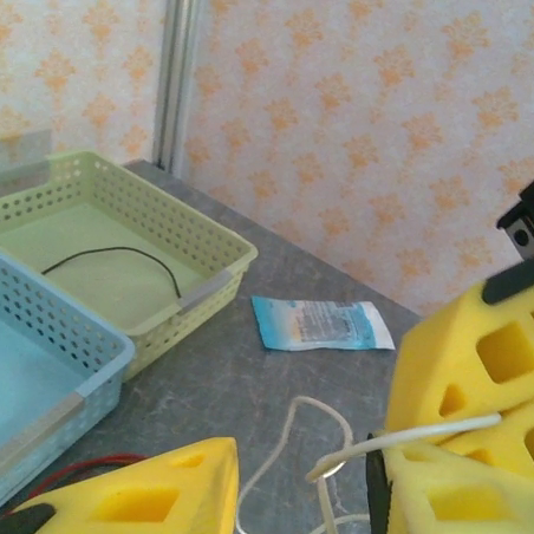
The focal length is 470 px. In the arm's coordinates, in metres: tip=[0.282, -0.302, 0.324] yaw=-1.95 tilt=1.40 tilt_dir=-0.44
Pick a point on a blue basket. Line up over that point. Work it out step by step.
Blue basket: pixel (25, 369)
Going straight down, the gripper lands: below the picture
Offset right in the picture ~ -0.181 m
Offset up in the picture ~ 0.246 m
Picture right, in the arm's axes = (cos(yaw), sin(yaw)) = (cos(-1.95), sin(-1.95)) = (-0.370, -0.929)
Picture up, in the arm's axes = (-sin(yaw), cos(yaw)) = (0.929, -0.370)
Move = offset right * picture right + offset up * picture up = -0.181 * (-0.370, -0.929) + 0.246 * (0.929, -0.370) = (0.296, 0.077) m
New position = tip + move = (0.282, -0.302) + (0.296, 0.077) = (0.578, -0.225) m
Distance to move = sqrt(0.296**2 + 0.077**2) = 0.306 m
Already lined up (within 0.02 m)? 0.306 >= 0.02, so no
